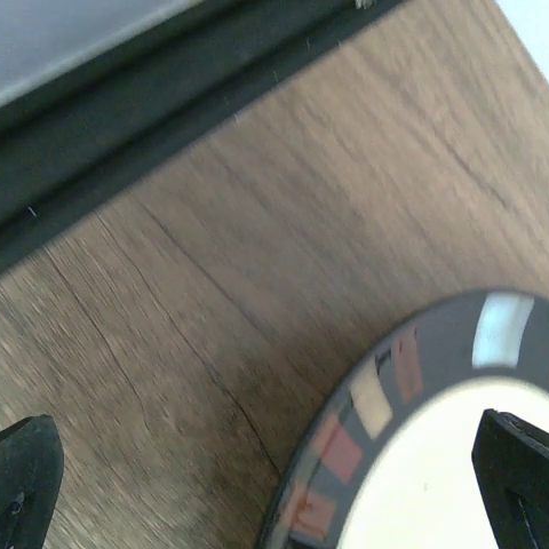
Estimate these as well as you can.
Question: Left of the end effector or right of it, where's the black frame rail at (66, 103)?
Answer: left

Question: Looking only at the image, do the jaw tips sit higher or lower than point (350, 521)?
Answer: higher

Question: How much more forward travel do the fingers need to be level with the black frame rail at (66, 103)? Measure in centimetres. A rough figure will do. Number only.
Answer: 9

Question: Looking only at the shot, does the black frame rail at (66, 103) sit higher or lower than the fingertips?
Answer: higher

